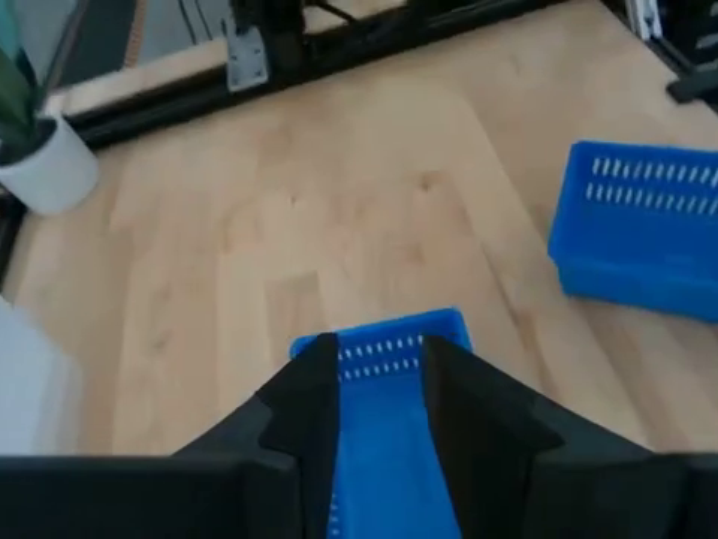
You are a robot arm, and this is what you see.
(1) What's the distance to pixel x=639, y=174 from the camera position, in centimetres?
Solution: approximately 37.2 centimetres
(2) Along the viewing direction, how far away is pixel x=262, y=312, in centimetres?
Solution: approximately 41.4 centimetres
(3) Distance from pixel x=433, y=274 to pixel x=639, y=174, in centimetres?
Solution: approximately 17.0 centimetres
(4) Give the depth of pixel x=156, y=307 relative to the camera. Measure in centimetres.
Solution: approximately 44.1 centimetres
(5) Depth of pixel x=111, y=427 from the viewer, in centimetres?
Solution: approximately 38.0 centimetres
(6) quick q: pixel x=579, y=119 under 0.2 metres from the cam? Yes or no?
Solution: no
